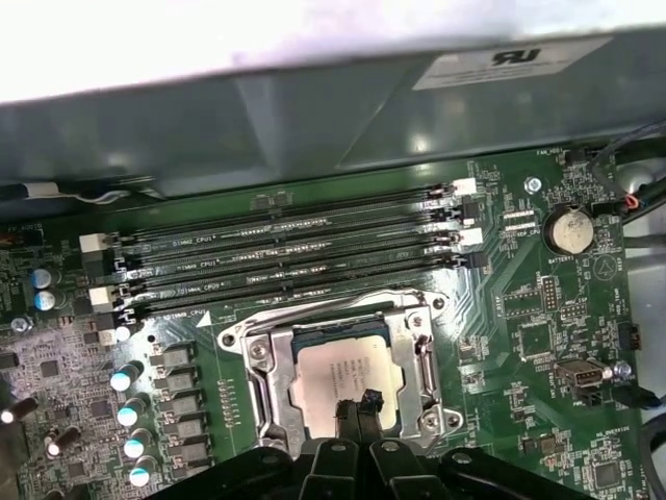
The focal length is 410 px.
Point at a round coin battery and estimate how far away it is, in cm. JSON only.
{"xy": [571, 232], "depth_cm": 18.8}
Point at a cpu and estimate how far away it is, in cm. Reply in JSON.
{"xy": [346, 378], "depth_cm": 17.8}
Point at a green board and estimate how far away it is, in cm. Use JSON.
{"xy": [500, 355], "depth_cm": 19.4}
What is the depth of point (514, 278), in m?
0.193
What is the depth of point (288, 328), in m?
0.177
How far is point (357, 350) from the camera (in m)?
0.178
